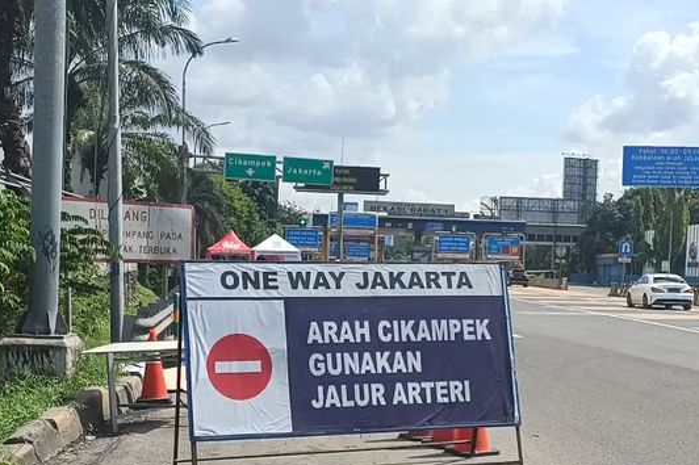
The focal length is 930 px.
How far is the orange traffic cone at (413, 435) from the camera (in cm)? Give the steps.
Endpoints: (397, 437), (432, 437)
True size: about 32.2 cm
Size in pixels = 432 - 397 = 35 px
Depth = focal length * true size / size in pixels = 930 * 32.2 / 35 = 855.6 cm
